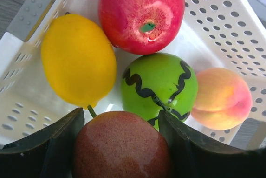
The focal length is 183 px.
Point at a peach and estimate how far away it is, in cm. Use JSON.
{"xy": [223, 98], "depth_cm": 20.8}
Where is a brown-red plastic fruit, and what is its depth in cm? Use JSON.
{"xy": [123, 158], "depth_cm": 8.9}
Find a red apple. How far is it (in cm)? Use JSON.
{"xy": [141, 11], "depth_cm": 14.2}
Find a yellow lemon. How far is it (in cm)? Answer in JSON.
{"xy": [77, 58], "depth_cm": 14.2}
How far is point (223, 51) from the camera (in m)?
0.25
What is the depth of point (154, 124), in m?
0.16
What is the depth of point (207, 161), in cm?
6.6
